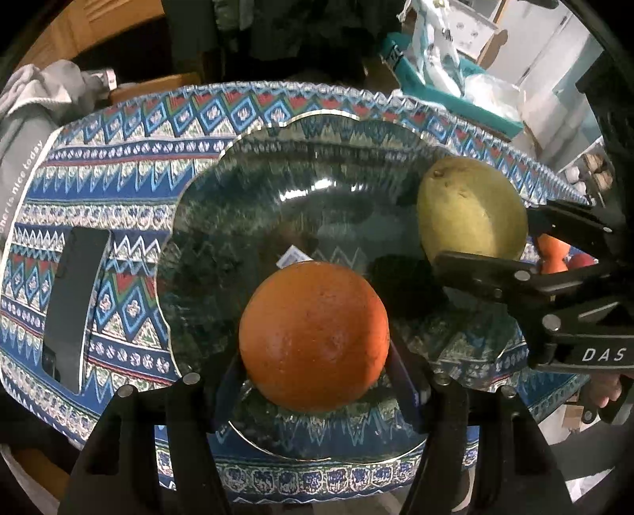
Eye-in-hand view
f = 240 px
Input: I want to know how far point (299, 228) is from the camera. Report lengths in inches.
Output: Roughly 7.5 in
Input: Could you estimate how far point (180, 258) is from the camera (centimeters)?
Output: Roughly 15.4 cm
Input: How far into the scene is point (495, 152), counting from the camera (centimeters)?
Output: Roughly 24.9 cm
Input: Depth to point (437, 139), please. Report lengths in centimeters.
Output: Roughly 20.9 cm
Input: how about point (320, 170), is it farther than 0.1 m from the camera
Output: Yes
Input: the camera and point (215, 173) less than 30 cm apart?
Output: Yes
